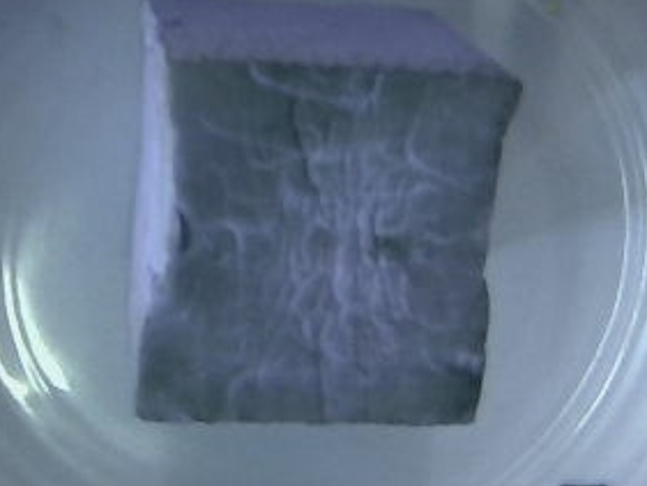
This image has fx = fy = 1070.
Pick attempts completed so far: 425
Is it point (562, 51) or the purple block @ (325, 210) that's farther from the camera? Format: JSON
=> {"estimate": "point (562, 51)"}
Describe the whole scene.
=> A block sits on a pale, shiny round dish with curved ridges near its rim. The block has a purplish top, a pale left side and a dark grey front covered in light, wavy streaks. The whole picture has a bluish tint, and light glints off the dish at the lower left.
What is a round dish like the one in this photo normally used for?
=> Holding or serving food
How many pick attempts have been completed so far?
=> 425 pick attempts
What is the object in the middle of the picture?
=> It is a block with a purplish top and a dark grey face marked with pale, wavy streaks.
